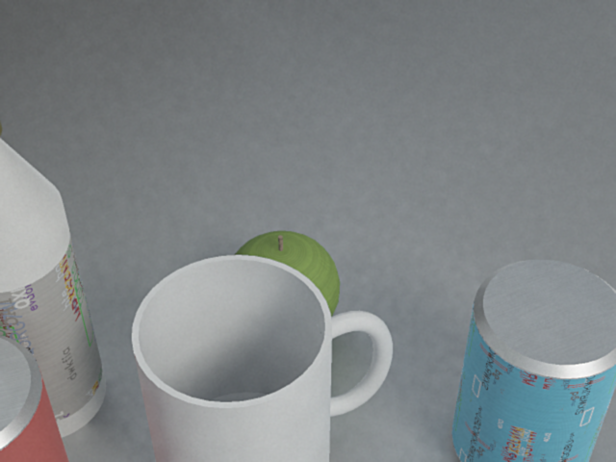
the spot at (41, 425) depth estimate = 42.5 cm
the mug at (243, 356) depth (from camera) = 52.6 cm
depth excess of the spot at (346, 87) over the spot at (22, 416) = 35.9 cm
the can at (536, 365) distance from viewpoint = 42.9 cm
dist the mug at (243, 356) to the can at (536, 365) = 16.8 cm
